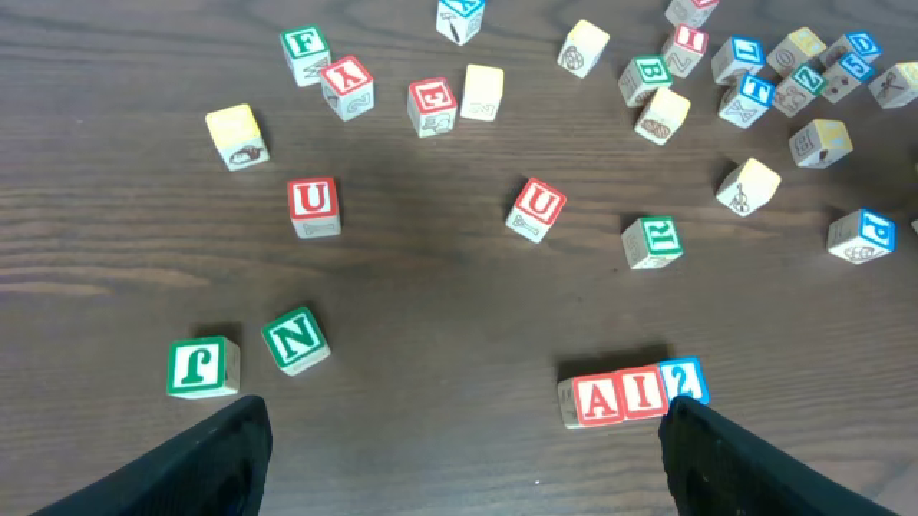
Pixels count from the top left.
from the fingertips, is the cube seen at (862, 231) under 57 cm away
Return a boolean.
true
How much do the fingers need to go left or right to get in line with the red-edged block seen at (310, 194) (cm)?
It's 10.1 cm left.
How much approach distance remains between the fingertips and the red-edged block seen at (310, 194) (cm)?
Roughly 22.8 cm ahead of the tips.
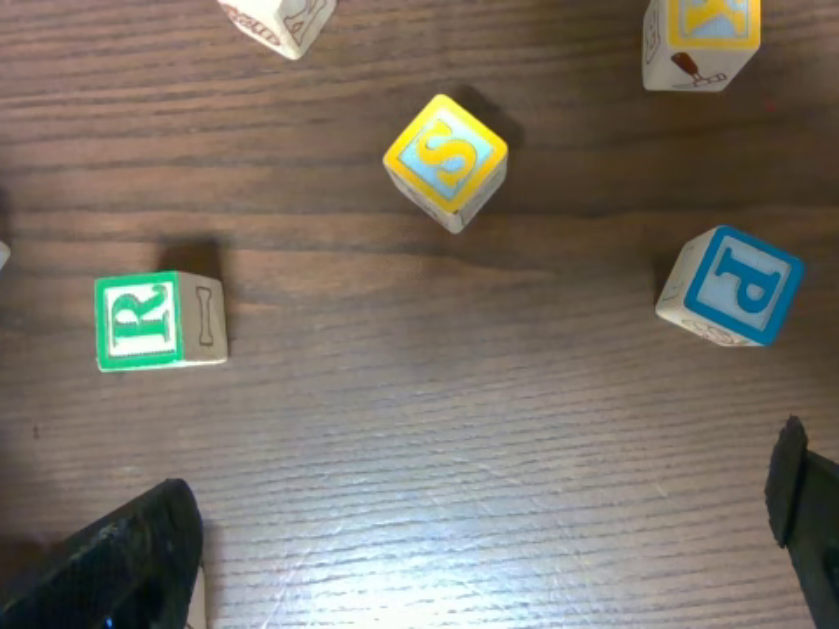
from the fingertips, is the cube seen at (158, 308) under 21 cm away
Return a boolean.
true
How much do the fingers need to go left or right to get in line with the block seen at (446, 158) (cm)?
It's 0.9 cm left.
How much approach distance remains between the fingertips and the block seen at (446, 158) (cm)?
Roughly 11.3 cm ahead of the tips.
